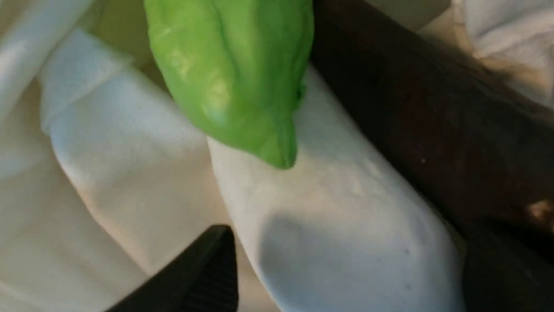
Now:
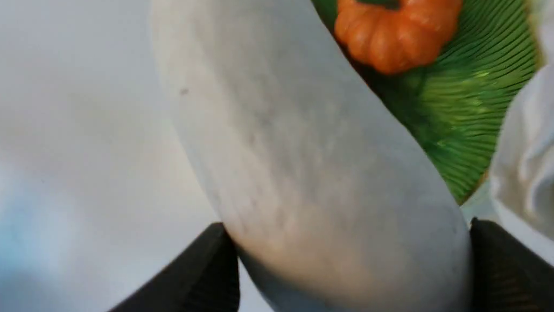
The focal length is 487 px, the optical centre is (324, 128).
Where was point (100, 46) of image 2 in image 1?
out of view
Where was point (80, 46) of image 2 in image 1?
out of view
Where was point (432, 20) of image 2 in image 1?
out of view
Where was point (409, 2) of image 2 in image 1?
out of view
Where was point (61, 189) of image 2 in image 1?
out of view
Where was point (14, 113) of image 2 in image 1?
out of view
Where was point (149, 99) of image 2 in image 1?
out of view
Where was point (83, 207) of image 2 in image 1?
out of view
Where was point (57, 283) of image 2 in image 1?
out of view
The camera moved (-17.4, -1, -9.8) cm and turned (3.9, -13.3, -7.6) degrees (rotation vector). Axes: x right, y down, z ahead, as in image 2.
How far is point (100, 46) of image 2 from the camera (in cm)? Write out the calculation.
In image 1: out of view, so can't triangulate
Depth by eye: about 41.6 cm
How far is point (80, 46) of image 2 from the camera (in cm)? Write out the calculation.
In image 1: out of view, so can't triangulate
Depth by eye: about 42.1 cm
